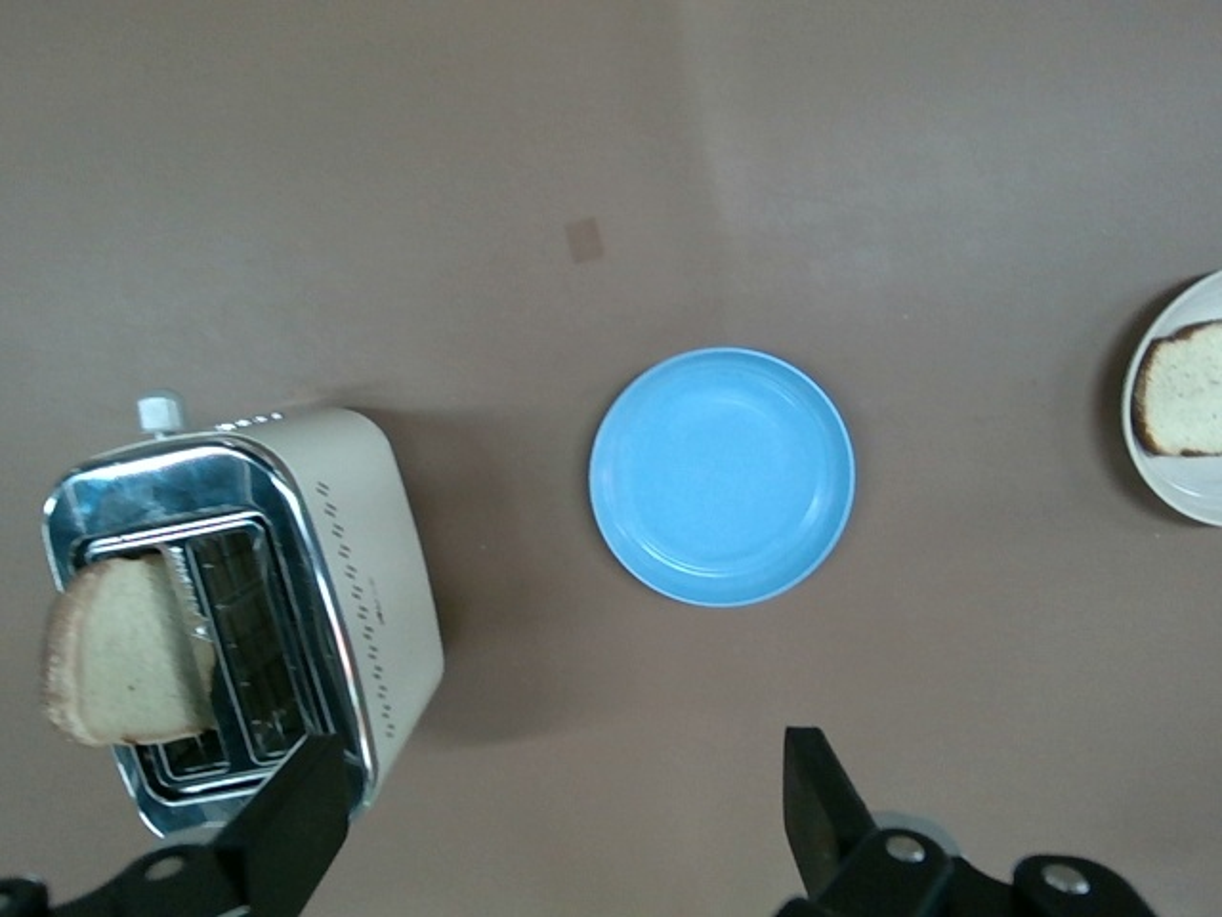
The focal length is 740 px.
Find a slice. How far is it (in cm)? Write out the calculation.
Pixel: (128, 673)
Endpoints: (128, 560), (128, 744)
Apparent size = 744 - 560 = 184 px
True size: about 9.6 cm
Depth = focal length * true size / apparent size = 740 * 9.6 / 184 = 38.6 cm
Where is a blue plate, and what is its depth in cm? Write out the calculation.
Pixel: (722, 476)
Endpoints: (590, 477), (854, 477)
Apparent size = 854 - 590 = 264 px
True size: about 19.9 cm
Depth = focal length * true size / apparent size = 740 * 19.9 / 264 = 55.8 cm
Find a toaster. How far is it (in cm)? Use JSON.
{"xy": [277, 524], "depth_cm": 40.5}
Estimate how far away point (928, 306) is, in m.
0.556
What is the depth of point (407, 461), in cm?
58.1
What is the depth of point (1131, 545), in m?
0.584
